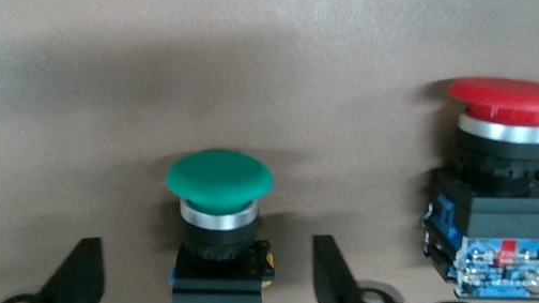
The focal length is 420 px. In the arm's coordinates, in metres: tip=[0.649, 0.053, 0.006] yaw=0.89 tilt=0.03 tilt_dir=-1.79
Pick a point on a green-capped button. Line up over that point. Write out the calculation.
Green-capped button: at (218, 181)
Where the gripper would land: (207, 248)
Offset right in the image ≈ 0.006 m
Offset up in the image ≈ 0.033 m
Image right, in the arm's axes = (cos(yaw), sin(yaw)) = (cos(0.89), sin(0.89)) = (0.629, 0.777)
Image up, in the arm's axes = (-sin(yaw), cos(yaw)) = (-0.777, 0.629)
Move = offset right × image right + offset up × image up = 0.006 × (0.629, 0.777) + 0.033 × (-0.777, 0.629) = (-0.022, 0.025) m
Target = tip + move = (0.649, 0.053) + (-0.022, 0.025) = (0.627, 0.078) m
Distance to move = √((-0.022)² + 0.025²) = 0.033 m
Lined up already (within 0.02 m)? 0.033 ≥ 0.02, so no
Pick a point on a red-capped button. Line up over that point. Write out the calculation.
Red-capped button: at (499, 101)
Where the gripper would land: (207, 248)
Offset right in the image ≈ 0.100 m
Offset up in the image ≈ 0.061 m
Image right, in the arm's axes = (cos(yaw), sin(yaw)) = (cos(0.89), sin(0.89)) = (0.629, 0.777)
Image up, in the arm's axes = (-sin(yaw), cos(yaw)) = (-0.777, 0.629)
Move = offset right × image right + offset up × image up = 0.100 × (0.629, 0.777) + 0.061 × (-0.777, 0.629) = (0.016, 0.116) m
Target = tip + move = (0.649, 0.053) + (0.016, 0.116) = (0.665, 0.169) m
Distance to move = √(0.016² + 0.116²) = 0.117 m
Lined up already (within 0.02 m)? 0.117 ≥ 0.02, so no
